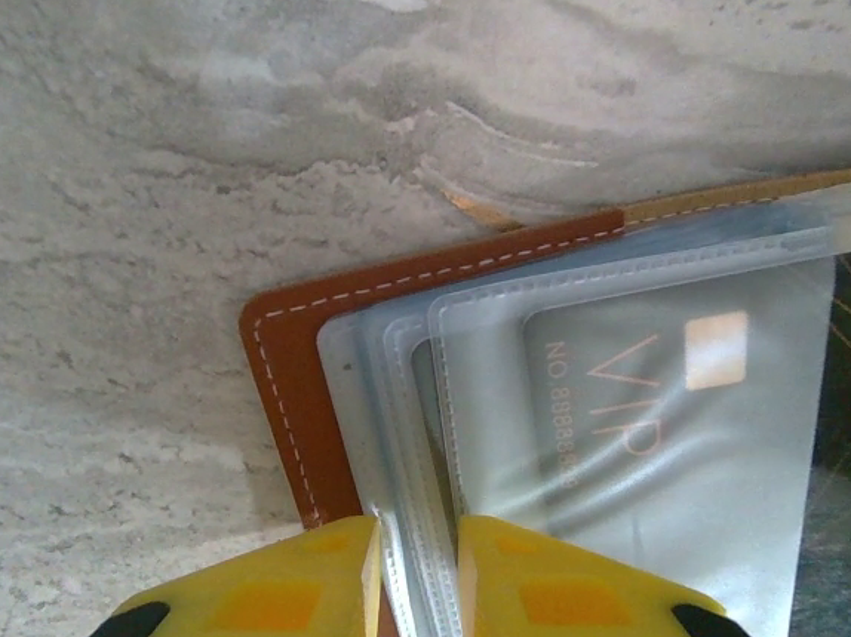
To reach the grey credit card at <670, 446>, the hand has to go right.
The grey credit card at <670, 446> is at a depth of three inches.
